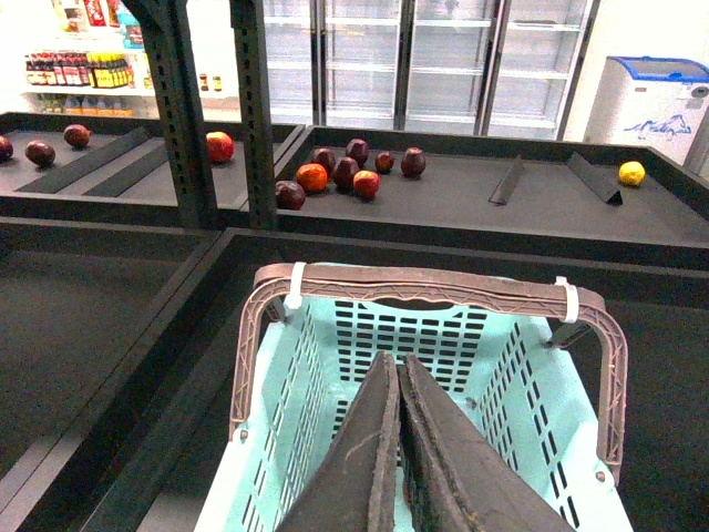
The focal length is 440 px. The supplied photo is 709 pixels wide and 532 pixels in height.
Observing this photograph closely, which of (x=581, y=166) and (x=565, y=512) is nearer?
(x=565, y=512)

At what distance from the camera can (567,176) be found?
140.0 centimetres

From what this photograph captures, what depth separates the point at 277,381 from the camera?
0.408m

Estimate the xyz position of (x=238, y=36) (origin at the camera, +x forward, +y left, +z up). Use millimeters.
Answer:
(712, 187, 383)

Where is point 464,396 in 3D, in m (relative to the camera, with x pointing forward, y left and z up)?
(0.599, -0.150, -0.169)

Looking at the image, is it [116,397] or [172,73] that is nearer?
[116,397]

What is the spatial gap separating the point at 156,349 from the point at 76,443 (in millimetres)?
163

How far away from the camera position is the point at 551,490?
1.213 feet

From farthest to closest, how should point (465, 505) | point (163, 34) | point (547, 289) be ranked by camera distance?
1. point (163, 34)
2. point (547, 289)
3. point (465, 505)

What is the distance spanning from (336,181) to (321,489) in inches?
48.51

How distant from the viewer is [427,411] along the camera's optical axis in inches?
3.10

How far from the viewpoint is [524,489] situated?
6.3 centimetres

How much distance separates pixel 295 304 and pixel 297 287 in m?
0.013

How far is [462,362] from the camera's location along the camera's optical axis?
1.883ft

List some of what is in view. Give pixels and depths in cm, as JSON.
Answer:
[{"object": "basket", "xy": [298, 387], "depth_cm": 47.7}]

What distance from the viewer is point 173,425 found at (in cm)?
55.5

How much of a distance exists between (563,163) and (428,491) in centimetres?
165.1

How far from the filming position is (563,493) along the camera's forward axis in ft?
1.145
